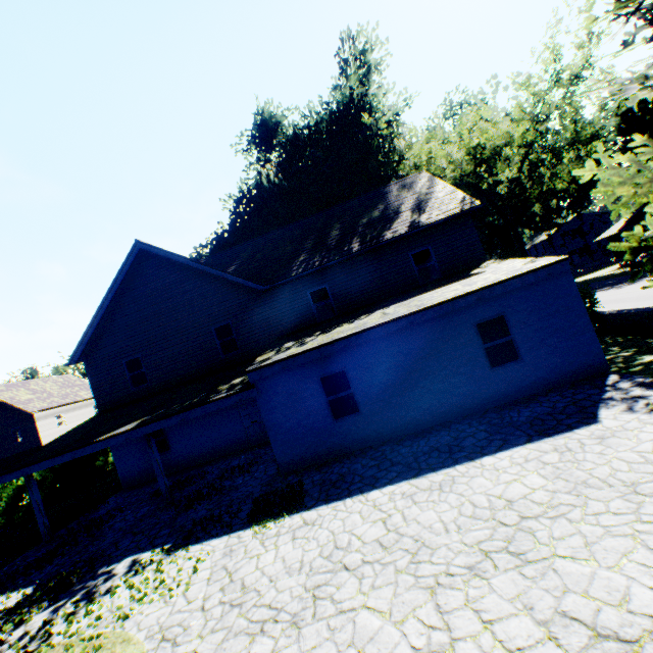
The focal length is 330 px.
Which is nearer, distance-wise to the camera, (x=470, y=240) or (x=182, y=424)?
(x=470, y=240)

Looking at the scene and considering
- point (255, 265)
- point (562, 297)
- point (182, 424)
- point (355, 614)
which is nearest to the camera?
point (355, 614)

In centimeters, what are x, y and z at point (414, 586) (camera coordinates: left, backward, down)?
(-117, -433, 345)

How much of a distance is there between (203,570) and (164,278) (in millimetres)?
13437

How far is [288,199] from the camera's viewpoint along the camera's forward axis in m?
22.6

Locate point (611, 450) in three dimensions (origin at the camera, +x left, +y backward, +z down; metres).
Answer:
(-4.97, -5.70, 2.16)

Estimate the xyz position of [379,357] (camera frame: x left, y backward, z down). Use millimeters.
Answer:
(-1624, -10094, 962)

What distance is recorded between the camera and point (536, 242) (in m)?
61.9

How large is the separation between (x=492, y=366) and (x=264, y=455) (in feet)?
30.1

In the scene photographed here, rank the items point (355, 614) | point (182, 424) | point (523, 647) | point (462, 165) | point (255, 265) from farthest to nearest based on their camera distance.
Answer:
point (462, 165) → point (255, 265) → point (182, 424) → point (355, 614) → point (523, 647)

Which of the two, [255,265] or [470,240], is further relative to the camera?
[255,265]

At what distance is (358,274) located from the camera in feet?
49.8

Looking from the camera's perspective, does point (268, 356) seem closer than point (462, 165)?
Yes

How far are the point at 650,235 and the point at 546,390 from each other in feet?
16.4

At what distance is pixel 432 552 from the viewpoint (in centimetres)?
482

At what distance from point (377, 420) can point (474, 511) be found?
4787 millimetres

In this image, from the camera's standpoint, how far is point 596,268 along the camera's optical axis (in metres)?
53.8

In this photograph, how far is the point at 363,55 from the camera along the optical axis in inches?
1025

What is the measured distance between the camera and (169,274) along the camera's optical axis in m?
16.2

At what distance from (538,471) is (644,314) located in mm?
9871

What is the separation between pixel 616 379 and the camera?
8.56 m

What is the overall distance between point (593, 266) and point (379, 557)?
6645 cm

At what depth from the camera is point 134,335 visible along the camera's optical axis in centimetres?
1642
